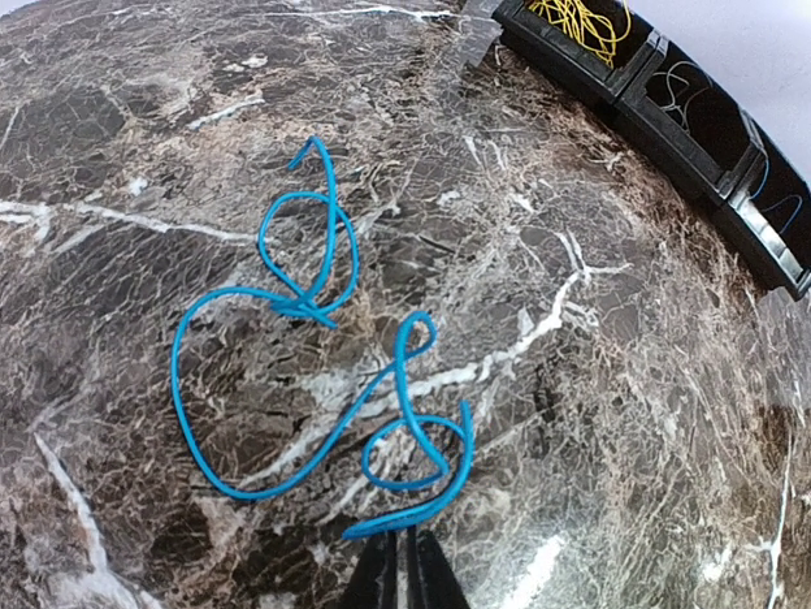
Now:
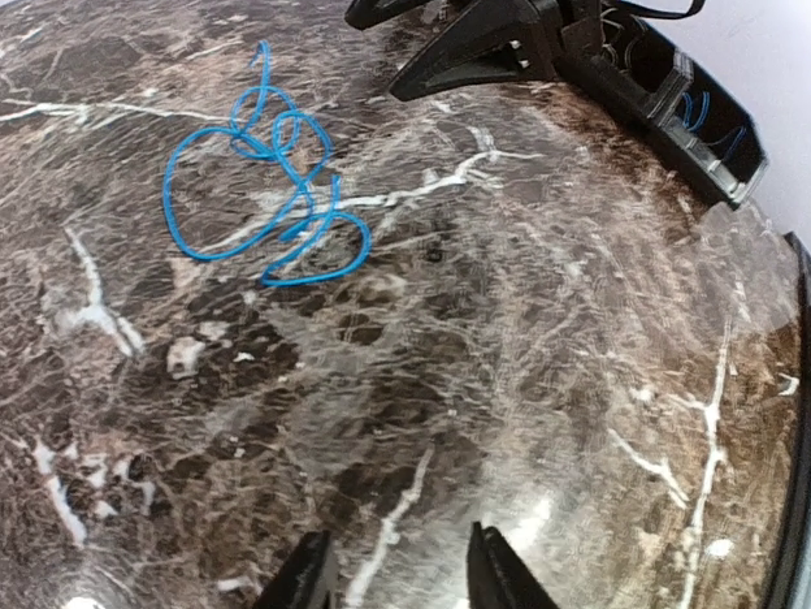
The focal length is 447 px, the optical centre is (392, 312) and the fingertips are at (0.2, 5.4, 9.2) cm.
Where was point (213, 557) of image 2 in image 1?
out of view
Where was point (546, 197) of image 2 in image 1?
[642, 327]
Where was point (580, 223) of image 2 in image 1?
[673, 356]
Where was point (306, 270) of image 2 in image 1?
[391, 502]
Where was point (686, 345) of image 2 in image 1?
[759, 481]
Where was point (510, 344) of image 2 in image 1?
[616, 545]
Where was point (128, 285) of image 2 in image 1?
[143, 542]
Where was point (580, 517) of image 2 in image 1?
out of view
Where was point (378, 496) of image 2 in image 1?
out of view
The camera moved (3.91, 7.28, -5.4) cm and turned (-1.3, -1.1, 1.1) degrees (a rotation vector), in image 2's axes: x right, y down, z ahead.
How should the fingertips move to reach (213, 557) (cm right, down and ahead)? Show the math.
In image 1: out of view, so can't triangulate
Depth ~ 12.3 cm
Right of the camera ~ -5.8 cm
Down from the camera ~ 8.0 cm
Offset = (right, down, depth) - fingertips = (-5.8, 8.0, 12.3) - (0.2, 5.4, 9.2) = (-6.0, 2.6, 3.1) cm
If I closed now, would that point be between the fingertips? no
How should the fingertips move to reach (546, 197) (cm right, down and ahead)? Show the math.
In image 1: (642, 327)
Lens distortion: too large to triangulate
Depth ~ 26.2 cm
Right of the camera ~ 9.7 cm
Down from the camera ~ -7.2 cm
Offset = (right, down, depth) - fingertips = (9.7, -7.2, 26.2) - (0.2, 5.4, 9.2) = (9.5, -12.6, 17.0) cm
If I closed now, would that point be between the fingertips? no
